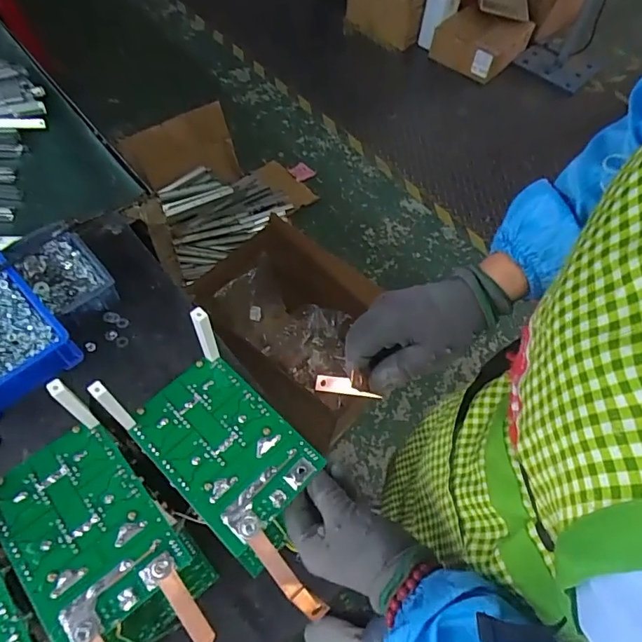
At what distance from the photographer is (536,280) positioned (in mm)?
385

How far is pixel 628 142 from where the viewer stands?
0.360 m

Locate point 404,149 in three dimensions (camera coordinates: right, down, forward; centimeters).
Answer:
(33.2, -67.8, 189.0)

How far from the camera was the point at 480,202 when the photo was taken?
1776mm

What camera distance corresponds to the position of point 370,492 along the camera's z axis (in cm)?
126.3

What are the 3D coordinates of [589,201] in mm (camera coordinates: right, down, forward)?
(201, -90, 358)

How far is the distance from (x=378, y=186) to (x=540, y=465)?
1.638 metres

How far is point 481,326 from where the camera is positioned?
0.388 metres

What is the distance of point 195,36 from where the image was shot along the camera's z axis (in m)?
2.164

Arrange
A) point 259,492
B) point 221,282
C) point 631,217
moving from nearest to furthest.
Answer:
point 631,217 < point 259,492 < point 221,282

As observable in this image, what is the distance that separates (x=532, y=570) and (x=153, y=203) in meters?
0.702

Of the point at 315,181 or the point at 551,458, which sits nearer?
the point at 551,458

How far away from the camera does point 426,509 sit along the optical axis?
0.481 m

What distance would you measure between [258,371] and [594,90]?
200.4cm

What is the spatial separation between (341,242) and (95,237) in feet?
3.566

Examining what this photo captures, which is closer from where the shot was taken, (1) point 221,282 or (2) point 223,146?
(1) point 221,282

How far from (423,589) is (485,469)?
0.339 feet

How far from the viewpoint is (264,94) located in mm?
2011

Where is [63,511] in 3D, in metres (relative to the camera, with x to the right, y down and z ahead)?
(-0.222, 0.164, 0.411)

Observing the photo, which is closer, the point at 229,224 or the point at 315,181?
the point at 229,224

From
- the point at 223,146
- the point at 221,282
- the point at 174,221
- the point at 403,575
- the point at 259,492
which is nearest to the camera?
the point at 403,575

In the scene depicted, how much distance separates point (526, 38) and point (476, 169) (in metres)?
0.837

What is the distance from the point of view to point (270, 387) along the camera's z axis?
3.955 feet
